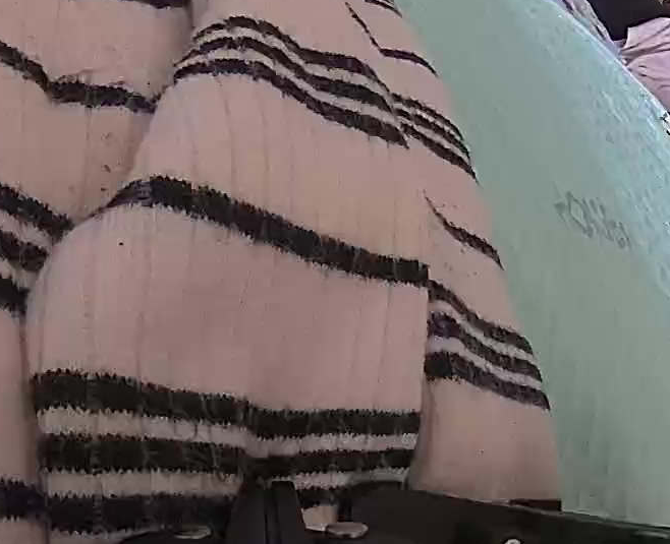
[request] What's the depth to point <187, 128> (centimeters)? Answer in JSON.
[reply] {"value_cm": 13.7}
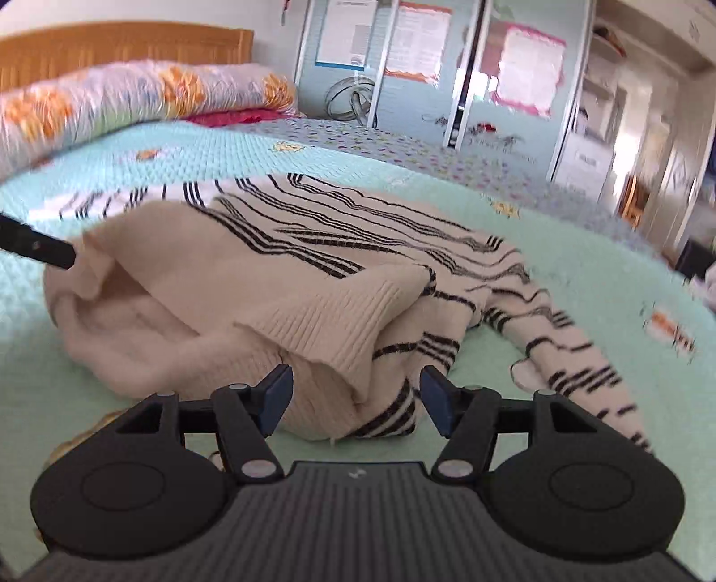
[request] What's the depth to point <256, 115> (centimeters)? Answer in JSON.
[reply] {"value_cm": 121.1}
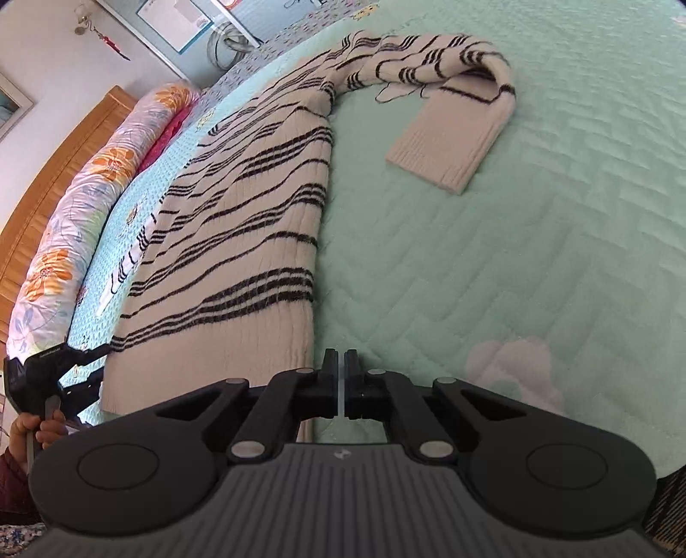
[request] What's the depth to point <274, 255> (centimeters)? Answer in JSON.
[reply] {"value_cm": 21.9}
